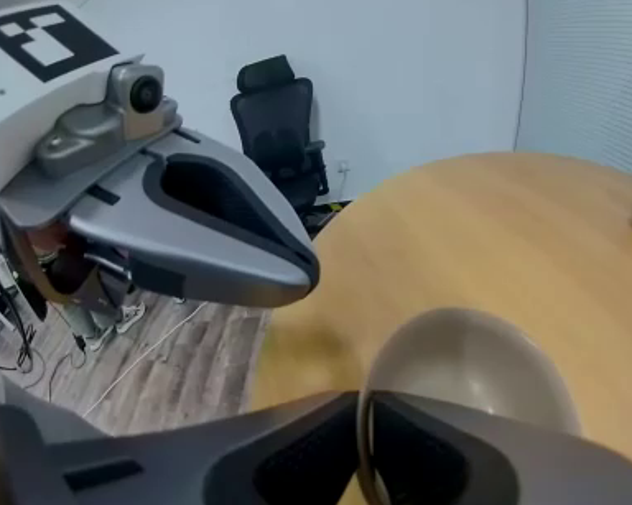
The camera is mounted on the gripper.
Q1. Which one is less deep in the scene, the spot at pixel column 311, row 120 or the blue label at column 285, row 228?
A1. no blue label visible

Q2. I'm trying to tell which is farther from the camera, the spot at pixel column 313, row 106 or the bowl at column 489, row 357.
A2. spot at pixel column 313, row 106

